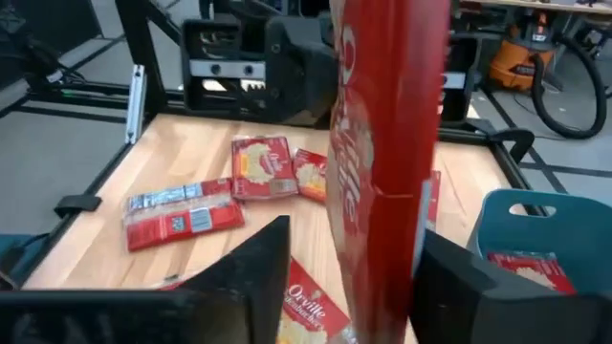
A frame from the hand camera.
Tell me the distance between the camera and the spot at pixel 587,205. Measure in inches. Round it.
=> approximately 15 inches
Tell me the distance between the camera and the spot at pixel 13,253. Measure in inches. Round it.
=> approximately 14 inches
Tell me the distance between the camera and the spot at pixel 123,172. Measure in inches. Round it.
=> approximately 20 inches
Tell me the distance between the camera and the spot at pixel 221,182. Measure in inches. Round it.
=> approximately 20 inches
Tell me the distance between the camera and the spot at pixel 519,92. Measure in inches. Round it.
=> approximately 104 inches
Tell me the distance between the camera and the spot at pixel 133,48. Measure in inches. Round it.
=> approximately 22 inches
